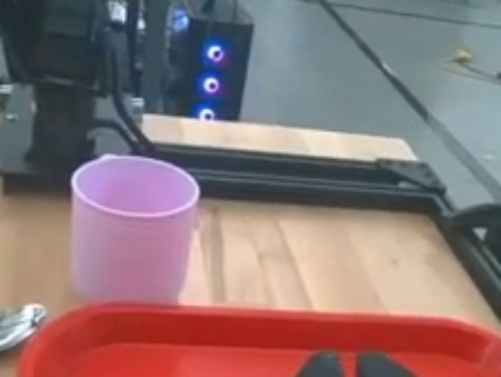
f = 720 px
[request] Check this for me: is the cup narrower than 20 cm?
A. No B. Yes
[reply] B
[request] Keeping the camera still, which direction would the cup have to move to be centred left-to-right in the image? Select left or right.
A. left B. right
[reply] B
